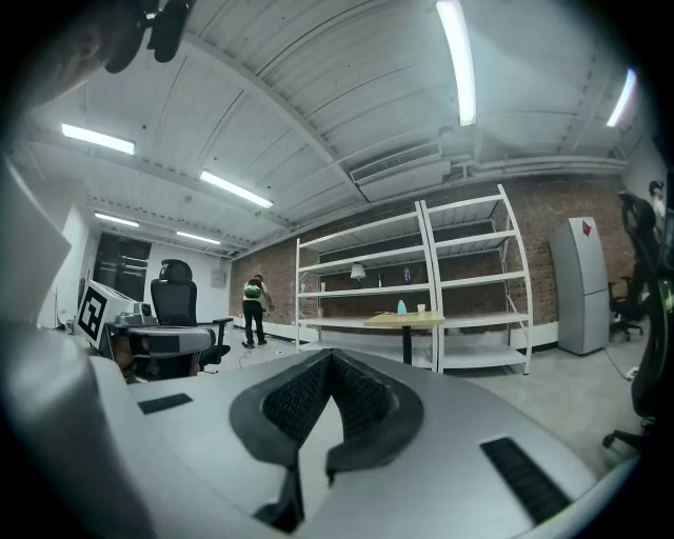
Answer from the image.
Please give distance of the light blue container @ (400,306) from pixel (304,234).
approximately 2.83 m
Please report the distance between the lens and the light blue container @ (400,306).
approximately 1.34 m
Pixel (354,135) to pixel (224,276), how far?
approximately 6.04 m
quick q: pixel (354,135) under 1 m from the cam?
nope
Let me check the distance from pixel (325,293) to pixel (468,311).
approximately 1.96 m
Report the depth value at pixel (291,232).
approximately 3.77 m
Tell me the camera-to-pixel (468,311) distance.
approximately 1.71 m
